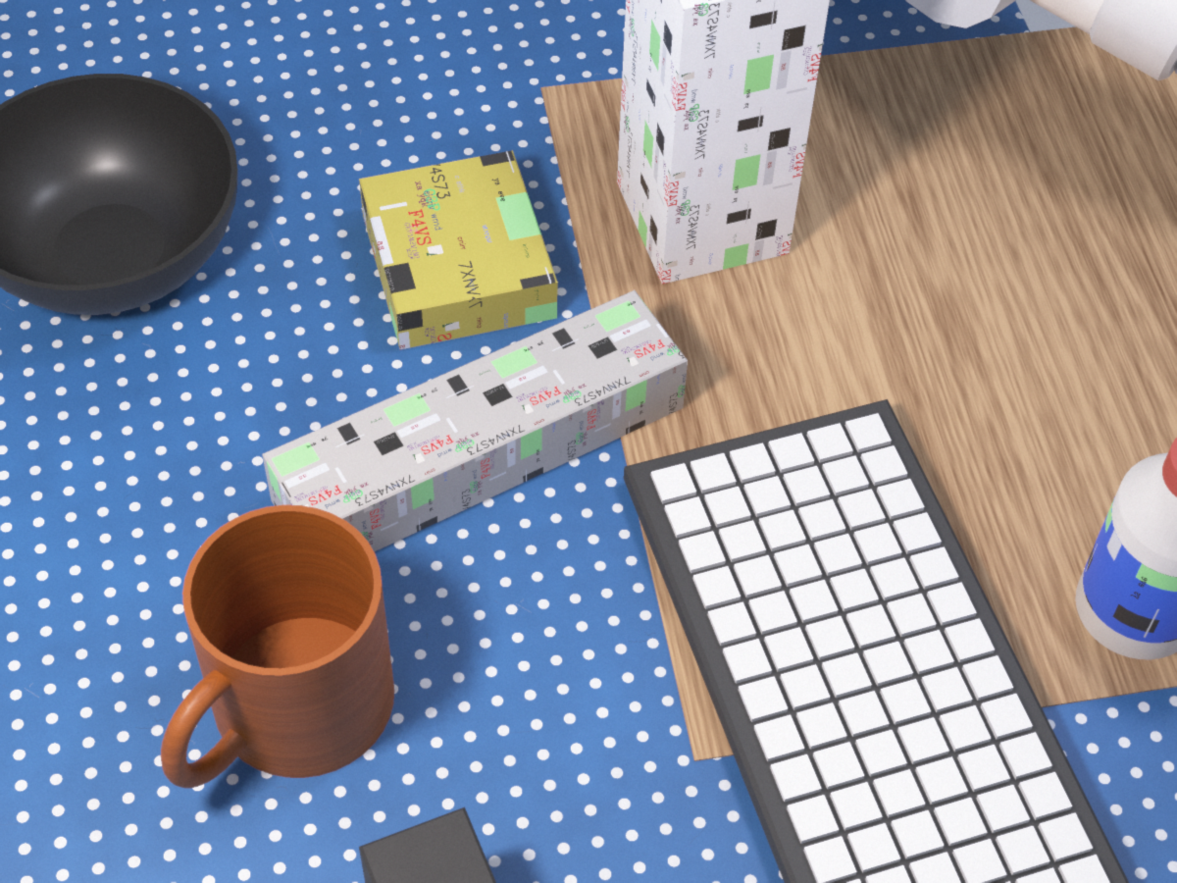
**Question:** Does the gap between the lens and the bowl at x=110, y=191 exceed 42 cm?
**Answer:** Yes.

**Question:** Does the camera see point x=984, y=123 from a shorter distance than the mug at x=283, y=618?
**Answer:** No.

**Question:** Could you estimate how much farther point x=978, y=30 is from the camera than the box at x=486, y=424?
**Answer:** 21 cm.

**Question:** So how far is the bowl at x=110, y=191 from the mug at x=283, y=618?
**Answer:** 27 cm.

**Question:** What distance is point x=127, y=95 from the camera at?
**Answer:** 101 cm.

